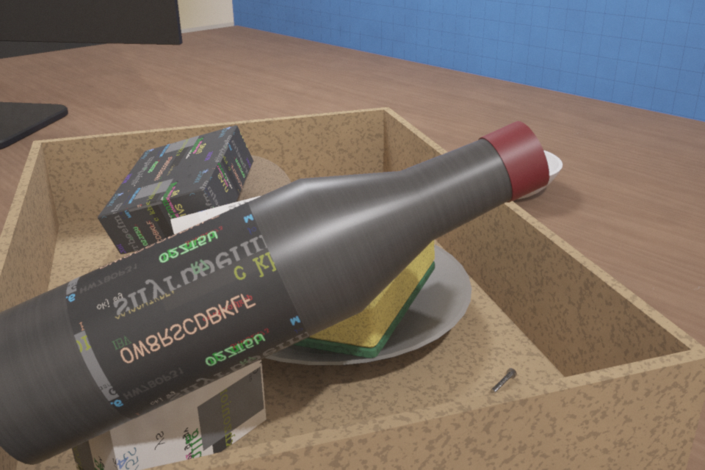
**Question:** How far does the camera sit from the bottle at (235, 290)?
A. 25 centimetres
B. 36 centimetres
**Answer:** A. 25 centimetres

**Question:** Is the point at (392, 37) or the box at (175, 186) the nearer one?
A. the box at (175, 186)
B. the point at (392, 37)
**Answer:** A. the box at (175, 186)

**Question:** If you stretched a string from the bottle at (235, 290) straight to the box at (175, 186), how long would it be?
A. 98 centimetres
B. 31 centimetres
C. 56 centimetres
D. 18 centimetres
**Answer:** D. 18 centimetres

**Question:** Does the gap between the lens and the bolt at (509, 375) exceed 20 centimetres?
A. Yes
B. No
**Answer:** A. Yes

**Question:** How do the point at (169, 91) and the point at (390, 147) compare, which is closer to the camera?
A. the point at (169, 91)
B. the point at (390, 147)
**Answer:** B. the point at (390, 147)

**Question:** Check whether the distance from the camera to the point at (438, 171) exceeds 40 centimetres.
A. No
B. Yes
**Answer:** A. No

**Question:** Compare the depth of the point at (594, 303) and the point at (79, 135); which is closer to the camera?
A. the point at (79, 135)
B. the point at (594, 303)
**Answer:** B. the point at (594, 303)

